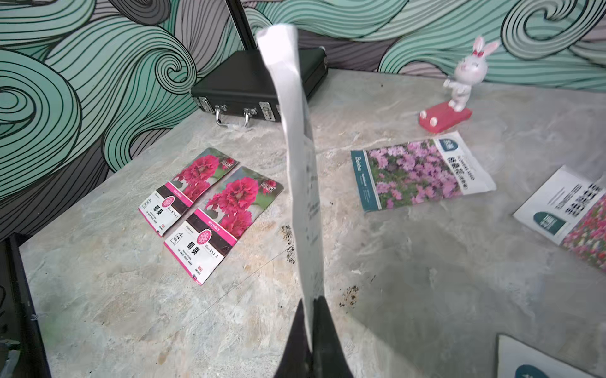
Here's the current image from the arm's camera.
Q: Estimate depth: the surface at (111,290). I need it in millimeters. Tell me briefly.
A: The surface at (111,290) is at a depth of 306 mm.
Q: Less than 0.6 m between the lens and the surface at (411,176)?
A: yes
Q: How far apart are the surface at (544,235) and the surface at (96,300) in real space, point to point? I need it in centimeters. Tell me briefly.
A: The Euclidean distance from the surface at (544,235) to the surface at (96,300) measures 57.8 cm.
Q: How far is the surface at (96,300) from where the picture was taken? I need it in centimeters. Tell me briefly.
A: The surface at (96,300) is at a depth of 30.2 cm.
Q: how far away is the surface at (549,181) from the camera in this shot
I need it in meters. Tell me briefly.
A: From the lens, the surface at (549,181) is about 0.273 m away.
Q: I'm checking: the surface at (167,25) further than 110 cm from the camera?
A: no
